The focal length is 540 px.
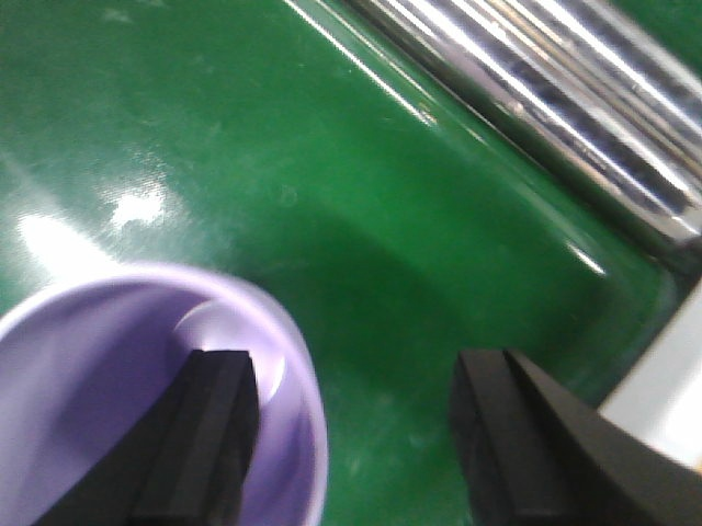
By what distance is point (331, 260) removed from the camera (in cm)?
21.7

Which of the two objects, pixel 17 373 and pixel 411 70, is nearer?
pixel 17 373

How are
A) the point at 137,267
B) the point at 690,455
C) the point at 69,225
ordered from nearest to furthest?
the point at 137,267 → the point at 690,455 → the point at 69,225

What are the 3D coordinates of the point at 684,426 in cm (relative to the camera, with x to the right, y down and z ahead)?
(11.1, 6.1, 18.1)

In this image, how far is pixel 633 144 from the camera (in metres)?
0.23

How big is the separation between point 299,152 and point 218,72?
45mm

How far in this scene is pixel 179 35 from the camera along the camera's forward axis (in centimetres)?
21.6

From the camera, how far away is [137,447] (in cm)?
8.0

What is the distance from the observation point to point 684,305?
20.4 centimetres

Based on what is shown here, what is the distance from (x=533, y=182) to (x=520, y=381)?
145 millimetres

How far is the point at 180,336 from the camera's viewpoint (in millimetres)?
198

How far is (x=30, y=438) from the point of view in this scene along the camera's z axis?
0.13 metres

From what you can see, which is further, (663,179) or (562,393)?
(663,179)

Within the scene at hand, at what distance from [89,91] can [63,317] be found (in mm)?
123

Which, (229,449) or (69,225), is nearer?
(229,449)

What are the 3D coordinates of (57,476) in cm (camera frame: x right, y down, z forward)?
(-7.4, 5.9, 13.8)

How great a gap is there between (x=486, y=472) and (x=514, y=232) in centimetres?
14.9

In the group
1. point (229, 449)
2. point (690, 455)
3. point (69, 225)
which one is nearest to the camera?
point (229, 449)

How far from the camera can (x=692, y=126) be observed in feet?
0.75

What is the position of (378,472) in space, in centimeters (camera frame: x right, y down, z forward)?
(1.1, 9.1, 21.6)

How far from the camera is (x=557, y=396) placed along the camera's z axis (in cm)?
9.0

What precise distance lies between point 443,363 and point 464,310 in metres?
0.02

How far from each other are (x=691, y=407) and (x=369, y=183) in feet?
0.45
